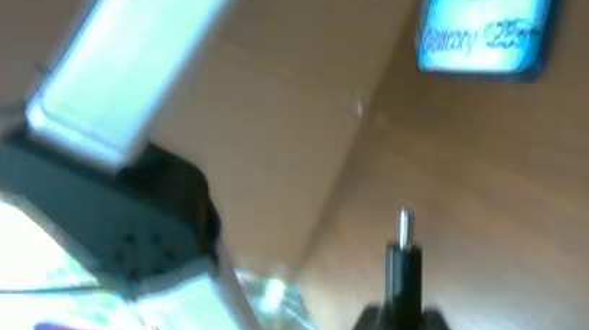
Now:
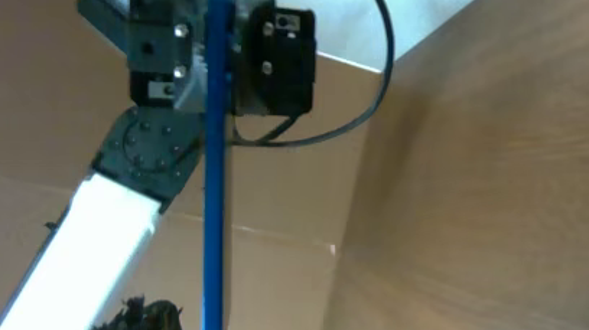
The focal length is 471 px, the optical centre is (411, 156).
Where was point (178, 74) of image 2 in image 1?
out of view
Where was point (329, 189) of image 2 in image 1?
[364, 44]
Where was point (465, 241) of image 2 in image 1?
[565, 98]
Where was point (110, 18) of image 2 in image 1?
moved
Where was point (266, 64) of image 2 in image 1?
out of view
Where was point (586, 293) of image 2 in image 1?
out of view
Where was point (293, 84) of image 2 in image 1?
out of view
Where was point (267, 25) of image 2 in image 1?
moved
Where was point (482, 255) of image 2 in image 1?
out of view
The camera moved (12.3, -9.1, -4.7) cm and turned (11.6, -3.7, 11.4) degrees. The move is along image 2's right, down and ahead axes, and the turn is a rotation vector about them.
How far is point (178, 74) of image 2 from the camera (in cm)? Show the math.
Same point in image 1: out of view, so can't triangulate
Depth by eye ≈ 25.5 cm
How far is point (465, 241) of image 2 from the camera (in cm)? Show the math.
Same point in image 1: (565, 98)
Lens distortion: small
Without the rotation = (565, 98) rotated by (-11.6, 3.7, -11.4) degrees = (592, 160)
Parallax in x = 592 - 465 = 127 px
Pixels from centre = 592 - 411 = 181 px
Depth = (focal length × move right - pixels from centre × move ahead) / parallax = (471 × 12.3 - 181 × (-4.7)) / 127 = (5793.3 - (-850.7)) / 127 = 6644 / 127 = 52.3 cm
